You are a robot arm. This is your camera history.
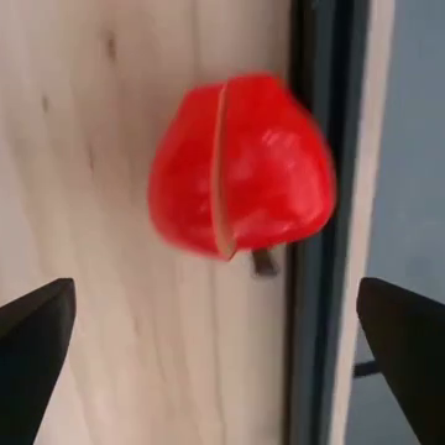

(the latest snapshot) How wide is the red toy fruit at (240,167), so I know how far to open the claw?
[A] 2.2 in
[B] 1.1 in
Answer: [A] 2.2 in
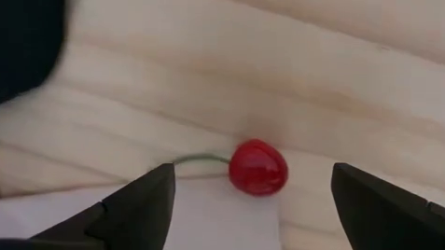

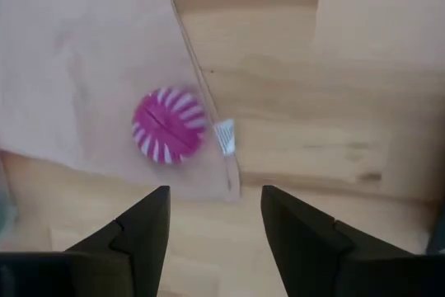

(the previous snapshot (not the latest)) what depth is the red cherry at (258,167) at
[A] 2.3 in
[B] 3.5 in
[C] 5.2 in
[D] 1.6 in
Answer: [C] 5.2 in
